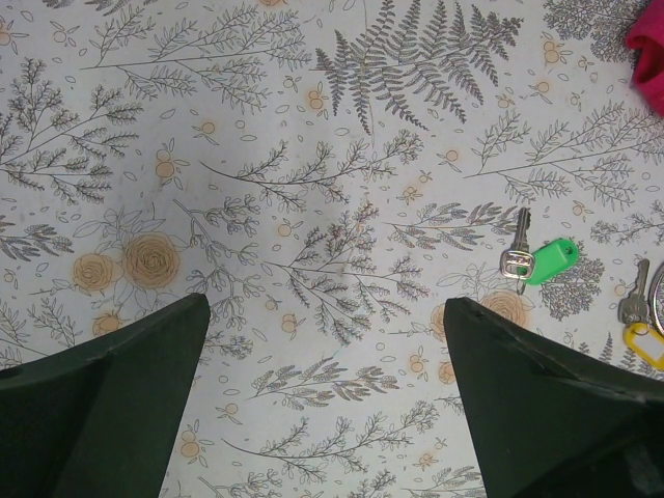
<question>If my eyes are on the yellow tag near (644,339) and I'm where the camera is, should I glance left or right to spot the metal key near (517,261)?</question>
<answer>Left</answer>
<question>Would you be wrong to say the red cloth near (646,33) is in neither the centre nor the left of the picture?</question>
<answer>No</answer>
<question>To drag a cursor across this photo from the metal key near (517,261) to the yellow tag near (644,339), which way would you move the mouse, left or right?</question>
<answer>Right</answer>
